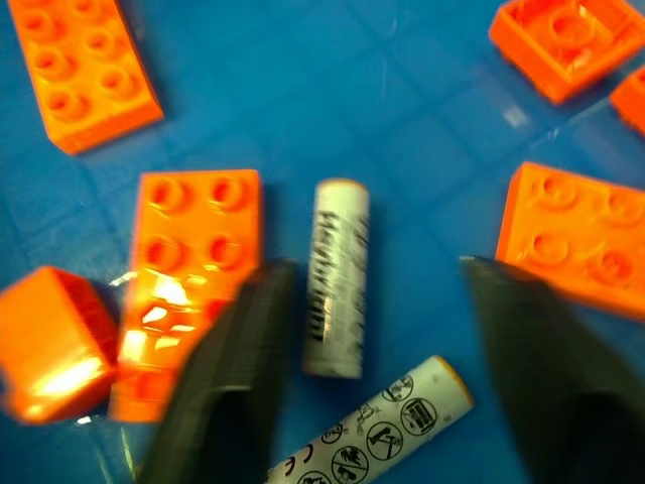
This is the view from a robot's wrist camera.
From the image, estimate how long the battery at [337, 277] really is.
0.051 m
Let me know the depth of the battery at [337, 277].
0.100 m
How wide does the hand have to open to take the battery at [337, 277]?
0.015 m
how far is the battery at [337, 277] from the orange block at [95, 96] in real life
0.090 m
